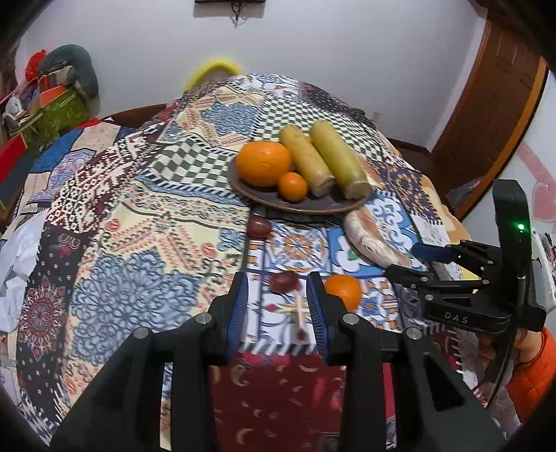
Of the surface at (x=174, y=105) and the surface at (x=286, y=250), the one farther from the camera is the surface at (x=174, y=105).
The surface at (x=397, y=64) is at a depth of 109.9 cm.
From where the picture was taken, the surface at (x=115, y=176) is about 22.5 cm away.
